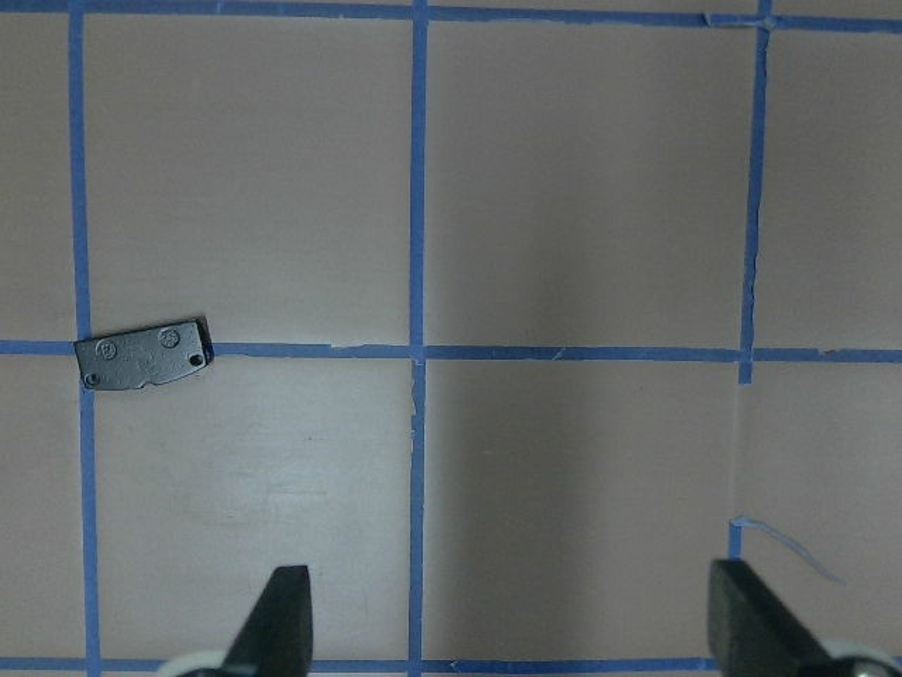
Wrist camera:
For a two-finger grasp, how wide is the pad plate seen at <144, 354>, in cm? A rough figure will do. 4
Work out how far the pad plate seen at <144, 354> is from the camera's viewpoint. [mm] 461
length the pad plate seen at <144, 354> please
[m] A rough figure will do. 0.09
